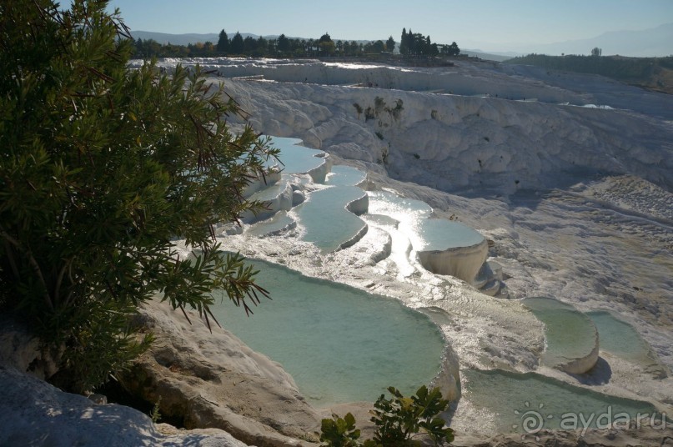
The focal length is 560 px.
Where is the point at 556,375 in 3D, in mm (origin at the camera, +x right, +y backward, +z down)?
(2422, -6133, 1674)

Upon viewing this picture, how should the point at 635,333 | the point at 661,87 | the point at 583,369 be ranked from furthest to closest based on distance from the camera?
the point at 661,87 → the point at 635,333 → the point at 583,369

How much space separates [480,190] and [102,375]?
17.1 meters

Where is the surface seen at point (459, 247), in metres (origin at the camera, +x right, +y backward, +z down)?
(1.93, -8.73, 0.37)

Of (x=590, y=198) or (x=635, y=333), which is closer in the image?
(x=635, y=333)

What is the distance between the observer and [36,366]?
2525mm

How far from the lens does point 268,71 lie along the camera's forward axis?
21.7 meters

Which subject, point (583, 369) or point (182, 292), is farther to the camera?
point (583, 369)

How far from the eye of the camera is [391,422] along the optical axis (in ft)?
8.02

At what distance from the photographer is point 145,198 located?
208 cm

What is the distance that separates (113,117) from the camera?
230 cm

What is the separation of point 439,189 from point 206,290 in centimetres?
1649

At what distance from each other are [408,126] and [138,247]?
732 inches

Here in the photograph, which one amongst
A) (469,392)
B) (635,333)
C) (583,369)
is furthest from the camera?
(635,333)

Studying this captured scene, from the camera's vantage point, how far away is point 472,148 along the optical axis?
20.0 meters

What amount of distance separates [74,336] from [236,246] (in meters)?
4.82

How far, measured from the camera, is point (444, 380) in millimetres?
4777

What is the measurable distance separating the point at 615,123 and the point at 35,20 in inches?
1019

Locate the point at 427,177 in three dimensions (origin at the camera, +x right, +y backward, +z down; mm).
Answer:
(3039, -18641, -1548)

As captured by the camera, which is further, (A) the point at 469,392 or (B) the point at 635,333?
(B) the point at 635,333

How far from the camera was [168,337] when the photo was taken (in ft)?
11.9

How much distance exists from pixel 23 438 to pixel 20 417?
0.10 meters

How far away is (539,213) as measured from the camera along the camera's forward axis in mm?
17172
